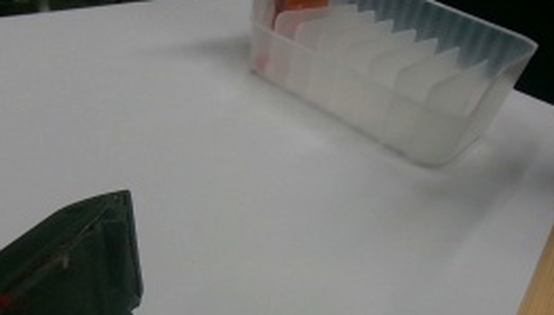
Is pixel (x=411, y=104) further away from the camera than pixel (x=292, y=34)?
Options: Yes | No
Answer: No
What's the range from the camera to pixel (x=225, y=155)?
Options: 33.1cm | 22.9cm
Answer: 33.1cm
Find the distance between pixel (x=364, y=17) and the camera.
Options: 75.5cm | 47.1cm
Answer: 47.1cm
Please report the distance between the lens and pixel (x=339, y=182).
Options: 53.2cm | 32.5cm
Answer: 32.5cm
